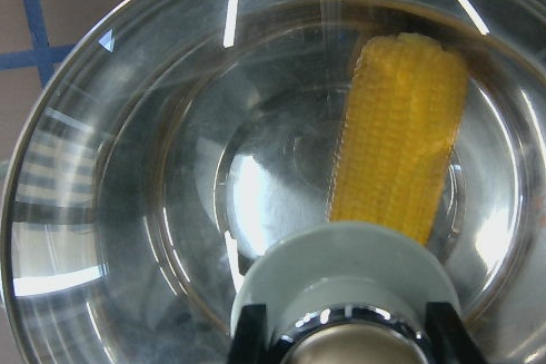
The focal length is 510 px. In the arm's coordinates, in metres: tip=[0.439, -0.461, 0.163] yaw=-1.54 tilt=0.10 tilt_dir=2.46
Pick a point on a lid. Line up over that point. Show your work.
Lid: pixel (175, 151)
Going straight down, the gripper lands at: (346, 331)
Error right in the picture ~ -0.082 m
Error up in the picture ~ 0.040 m
Picture right, in the arm's axes = (cos(yaw), sin(yaw)) = (cos(-1.54), sin(-1.54)) = (0.031, -1.000)
Picture up, in the arm's axes = (-sin(yaw), cos(yaw)) = (1.000, 0.031)
Move = error right * picture right + error up * picture up = -0.082 * (0.031, -1.000) + 0.040 * (1.000, 0.031) = (0.037, 0.083) m
Goal = tip + move = (0.439, -0.461) + (0.037, 0.083) = (0.476, -0.378) m
Length of the move = sqrt(0.037**2 + 0.083**2) = 0.091 m
Lined up before the move (within 0.02 m)? 0.091 >= 0.02, so no
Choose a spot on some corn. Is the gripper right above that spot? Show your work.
Corn: pixel (409, 85)
Going straight down, the gripper lands at: (346, 331)
Error right in the picture ~ 0.026 m
Error up in the picture ~ 0.072 m
Picture right, in the arm's axes = (cos(yaw), sin(yaw)) = (cos(-1.54), sin(-1.54)) = (0.031, -1.000)
Picture up, in the arm's axes = (-sin(yaw), cos(yaw)) = (1.000, 0.031)
Move = error right * picture right + error up * picture up = 0.026 * (0.031, -1.000) + 0.072 * (1.000, 0.031) = (0.073, -0.024) m
Goal = tip + move = (0.439, -0.461) + (0.073, -0.024) = (0.512, -0.485) m
Length of the move = sqrt(0.073**2 + (-0.024)**2) = 0.077 m
Lined up (within 0.02 m)? 0.077 >= 0.02, so no
